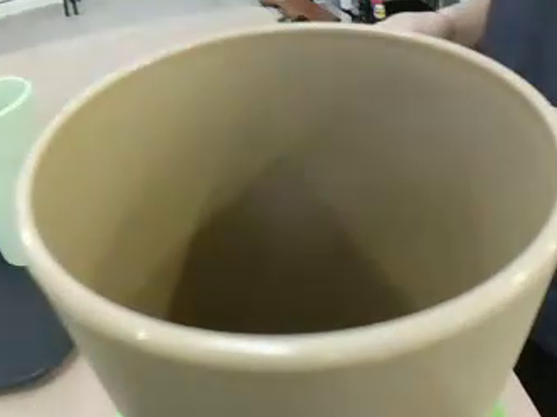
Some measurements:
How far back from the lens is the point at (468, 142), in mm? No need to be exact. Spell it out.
One hundred three millimetres.
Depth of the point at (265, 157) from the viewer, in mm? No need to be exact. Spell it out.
One hundred twenty-five millimetres.
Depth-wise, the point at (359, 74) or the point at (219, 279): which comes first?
The point at (359, 74).
